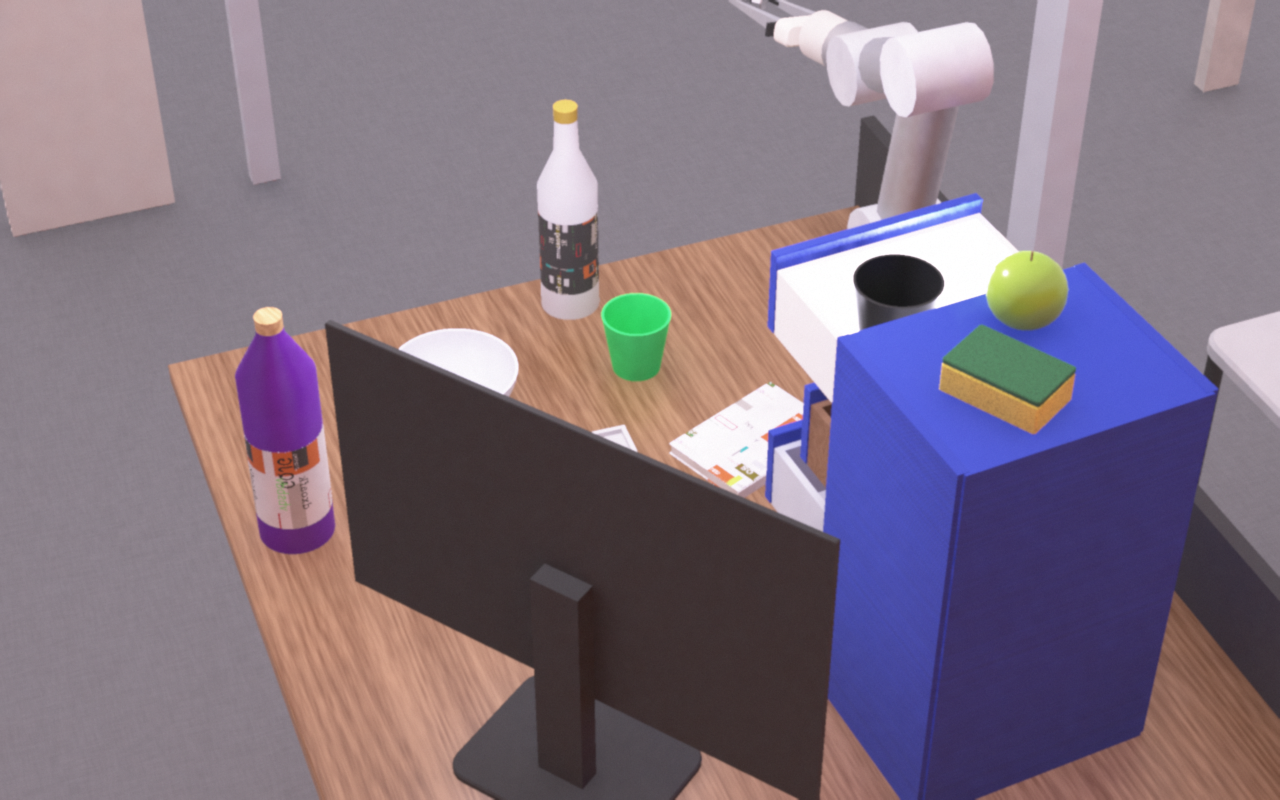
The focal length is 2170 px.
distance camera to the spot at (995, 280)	2.02 m.
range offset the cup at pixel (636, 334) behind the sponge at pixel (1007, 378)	0.73 m.
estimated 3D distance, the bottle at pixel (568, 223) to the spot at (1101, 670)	0.92 m.
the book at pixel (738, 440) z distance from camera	2.62 m.
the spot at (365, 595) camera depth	2.44 m.
